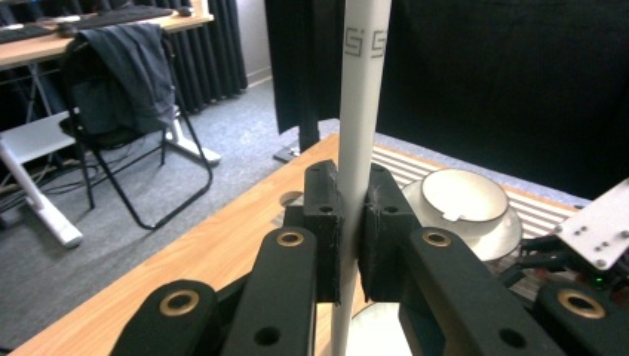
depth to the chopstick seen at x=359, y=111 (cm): 7.5
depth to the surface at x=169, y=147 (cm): 194.7
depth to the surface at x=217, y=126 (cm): 215.1
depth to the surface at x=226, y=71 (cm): 236.9
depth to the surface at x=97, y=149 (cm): 117.1
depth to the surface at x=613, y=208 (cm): 30.2
